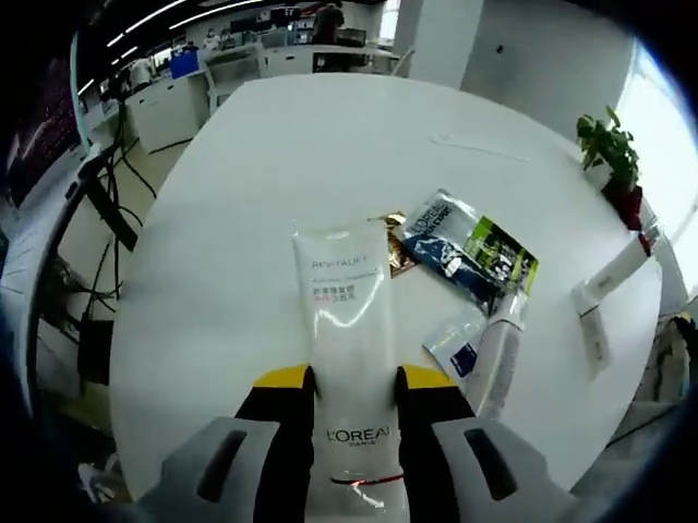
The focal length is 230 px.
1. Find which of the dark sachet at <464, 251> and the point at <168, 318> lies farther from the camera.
The dark sachet at <464, 251> lies farther out.
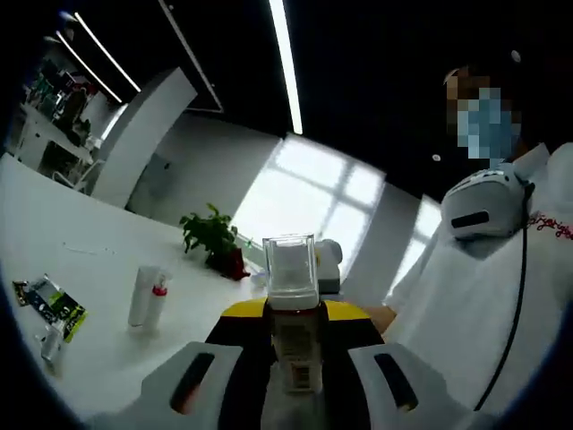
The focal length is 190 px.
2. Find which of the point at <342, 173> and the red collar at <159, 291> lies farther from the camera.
The point at <342, 173> lies farther out.
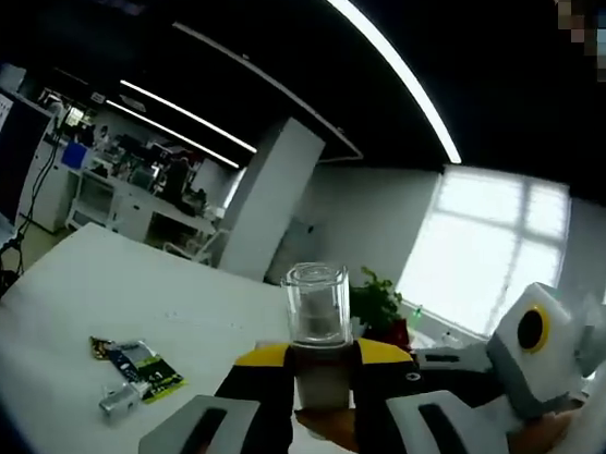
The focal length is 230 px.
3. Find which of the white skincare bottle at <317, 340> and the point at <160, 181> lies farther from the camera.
The point at <160, 181> lies farther out.
